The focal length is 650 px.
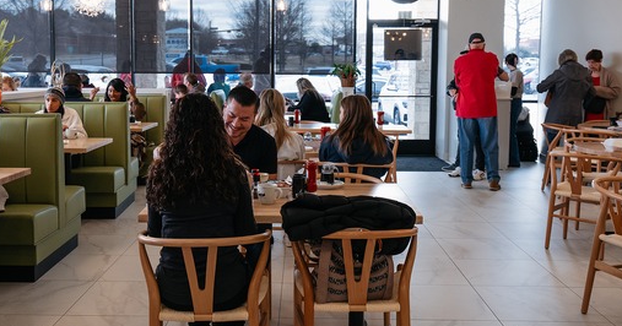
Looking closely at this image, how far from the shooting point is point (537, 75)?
1089cm

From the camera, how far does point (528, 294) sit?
4.21m

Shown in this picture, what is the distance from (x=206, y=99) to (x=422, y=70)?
8.45m

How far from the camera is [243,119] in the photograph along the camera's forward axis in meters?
3.75

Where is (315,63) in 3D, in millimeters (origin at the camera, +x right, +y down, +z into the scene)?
(78, -1655, 10671)

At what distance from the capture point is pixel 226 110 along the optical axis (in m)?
3.87

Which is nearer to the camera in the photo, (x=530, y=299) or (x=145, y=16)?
(x=530, y=299)

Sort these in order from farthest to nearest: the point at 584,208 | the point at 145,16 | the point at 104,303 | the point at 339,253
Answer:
the point at 145,16
the point at 584,208
the point at 104,303
the point at 339,253

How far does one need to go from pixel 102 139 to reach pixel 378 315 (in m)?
3.14

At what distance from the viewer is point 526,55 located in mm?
11004

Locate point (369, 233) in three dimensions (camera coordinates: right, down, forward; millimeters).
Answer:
(224, 269, 2513)

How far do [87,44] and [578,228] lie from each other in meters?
7.93

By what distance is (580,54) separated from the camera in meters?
9.43

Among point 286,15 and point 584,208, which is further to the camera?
point 286,15

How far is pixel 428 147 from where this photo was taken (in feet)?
35.9

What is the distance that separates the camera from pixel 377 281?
274cm

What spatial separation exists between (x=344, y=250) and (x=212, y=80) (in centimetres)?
843

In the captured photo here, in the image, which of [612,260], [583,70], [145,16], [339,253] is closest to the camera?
[339,253]

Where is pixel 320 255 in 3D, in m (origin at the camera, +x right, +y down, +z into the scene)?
(0.04, 0.38, 2.68)

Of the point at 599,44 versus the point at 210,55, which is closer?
the point at 599,44

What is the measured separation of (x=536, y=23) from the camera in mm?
10921

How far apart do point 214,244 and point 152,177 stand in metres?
0.44

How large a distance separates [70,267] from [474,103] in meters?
5.08
